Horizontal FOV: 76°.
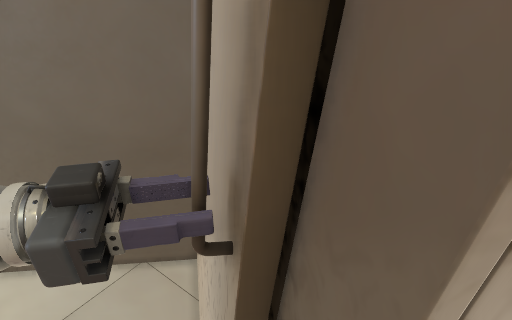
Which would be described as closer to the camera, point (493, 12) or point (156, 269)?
point (493, 12)

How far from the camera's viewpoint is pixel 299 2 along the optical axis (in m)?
0.185

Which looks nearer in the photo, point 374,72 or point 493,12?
point 493,12

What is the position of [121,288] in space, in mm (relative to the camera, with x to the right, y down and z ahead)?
(-560, 535, 1359)

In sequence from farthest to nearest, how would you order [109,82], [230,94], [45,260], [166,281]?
[166,281] > [109,82] > [230,94] > [45,260]

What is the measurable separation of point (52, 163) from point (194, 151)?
111.9 centimetres

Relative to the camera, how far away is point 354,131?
0.571 ft

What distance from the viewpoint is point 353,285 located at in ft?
0.579

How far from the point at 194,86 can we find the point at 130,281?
1378 millimetres

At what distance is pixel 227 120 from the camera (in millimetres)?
369

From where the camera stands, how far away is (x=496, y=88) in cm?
9.4

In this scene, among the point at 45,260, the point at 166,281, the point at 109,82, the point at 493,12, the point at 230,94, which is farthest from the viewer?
the point at 166,281

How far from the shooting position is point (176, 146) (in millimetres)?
1215

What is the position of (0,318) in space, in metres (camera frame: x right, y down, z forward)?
(-0.940, 0.583, 1.201)

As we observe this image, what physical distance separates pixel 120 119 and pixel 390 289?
1.129 metres

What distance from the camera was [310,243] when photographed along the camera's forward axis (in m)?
0.237

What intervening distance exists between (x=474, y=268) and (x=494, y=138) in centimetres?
4.7

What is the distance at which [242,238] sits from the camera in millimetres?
275

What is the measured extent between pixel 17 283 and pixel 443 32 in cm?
169.0

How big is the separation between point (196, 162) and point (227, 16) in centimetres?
18.6

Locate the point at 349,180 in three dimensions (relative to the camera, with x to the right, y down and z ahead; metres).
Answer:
(0.052, 0.011, 0.180)

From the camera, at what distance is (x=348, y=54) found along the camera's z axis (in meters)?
0.180

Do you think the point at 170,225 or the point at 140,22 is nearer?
the point at 170,225
